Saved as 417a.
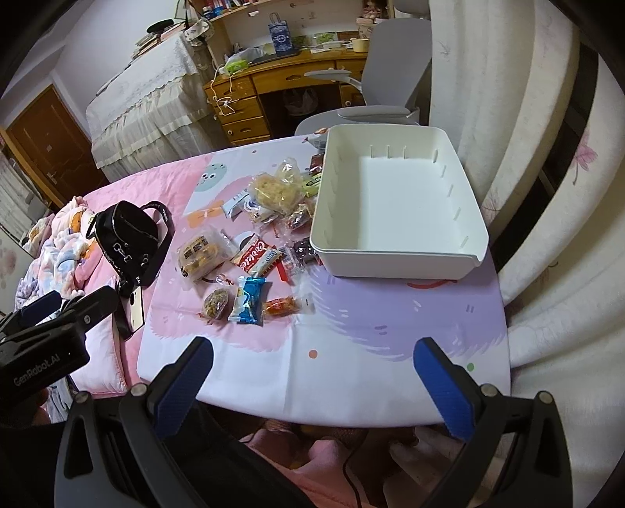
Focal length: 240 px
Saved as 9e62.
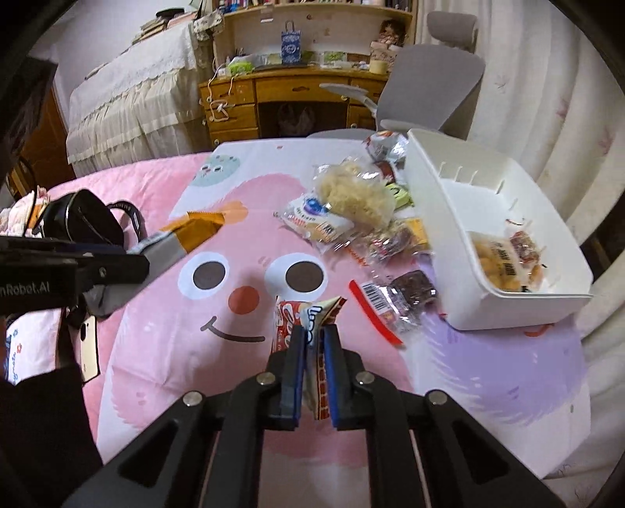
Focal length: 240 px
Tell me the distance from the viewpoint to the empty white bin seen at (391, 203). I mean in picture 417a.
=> 425 mm.
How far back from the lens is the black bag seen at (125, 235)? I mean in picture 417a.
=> 580 mm.
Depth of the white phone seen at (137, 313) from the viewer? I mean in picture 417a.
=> 601 mm.
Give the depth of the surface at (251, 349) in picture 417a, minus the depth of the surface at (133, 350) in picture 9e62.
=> 143 mm.
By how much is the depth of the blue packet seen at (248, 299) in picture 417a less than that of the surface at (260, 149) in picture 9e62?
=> 92 mm.
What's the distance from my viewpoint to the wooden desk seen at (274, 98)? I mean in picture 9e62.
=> 1030 mm.
